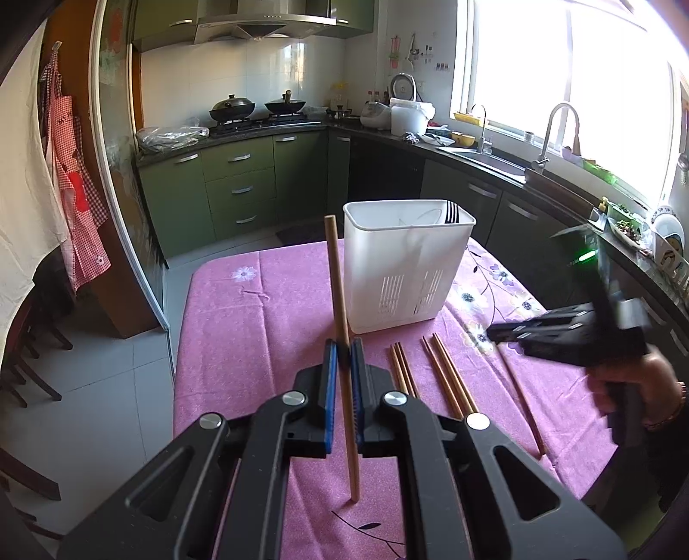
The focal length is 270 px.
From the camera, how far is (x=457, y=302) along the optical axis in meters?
0.40

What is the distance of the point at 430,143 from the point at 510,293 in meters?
1.01

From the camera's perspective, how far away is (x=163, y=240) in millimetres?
1464

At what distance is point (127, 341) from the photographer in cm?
108.6

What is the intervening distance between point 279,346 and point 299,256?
20.0 centimetres

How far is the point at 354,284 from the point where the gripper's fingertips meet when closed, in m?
0.16

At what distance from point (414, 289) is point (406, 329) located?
0.07m

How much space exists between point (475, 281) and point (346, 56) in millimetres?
2392

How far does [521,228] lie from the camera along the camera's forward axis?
30.64 inches

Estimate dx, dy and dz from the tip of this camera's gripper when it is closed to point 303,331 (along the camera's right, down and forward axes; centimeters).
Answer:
(-5.0, 2.9, 21.5)

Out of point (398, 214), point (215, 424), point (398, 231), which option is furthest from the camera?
point (398, 214)

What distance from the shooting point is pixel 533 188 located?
0.73 m

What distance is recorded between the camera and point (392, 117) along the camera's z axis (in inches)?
49.54

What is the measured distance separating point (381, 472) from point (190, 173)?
5.558 feet

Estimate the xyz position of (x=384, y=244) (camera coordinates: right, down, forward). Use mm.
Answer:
(41, -37, 252)

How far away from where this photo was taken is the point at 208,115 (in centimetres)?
151.9

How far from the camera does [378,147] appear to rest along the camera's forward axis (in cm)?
129.5

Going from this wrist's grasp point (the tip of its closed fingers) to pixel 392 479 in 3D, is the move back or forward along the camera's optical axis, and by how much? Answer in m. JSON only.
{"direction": "forward", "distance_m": 0.070}

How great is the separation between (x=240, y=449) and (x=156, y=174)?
170.5cm

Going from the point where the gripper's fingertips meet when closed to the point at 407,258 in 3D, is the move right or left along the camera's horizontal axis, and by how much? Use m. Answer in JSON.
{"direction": "right", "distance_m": 0.069}

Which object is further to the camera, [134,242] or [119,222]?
[134,242]

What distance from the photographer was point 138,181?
1157 millimetres

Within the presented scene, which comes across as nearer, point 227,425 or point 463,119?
point 227,425

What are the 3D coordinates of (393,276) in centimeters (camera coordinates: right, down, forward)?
(5.7, -0.7, 28.5)

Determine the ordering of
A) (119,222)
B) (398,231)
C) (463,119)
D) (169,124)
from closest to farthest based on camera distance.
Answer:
1. (398,231)
2. (119,222)
3. (463,119)
4. (169,124)

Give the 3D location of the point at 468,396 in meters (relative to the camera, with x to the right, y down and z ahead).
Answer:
(0.150, 0.134, 0.267)

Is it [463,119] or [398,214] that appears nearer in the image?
[398,214]
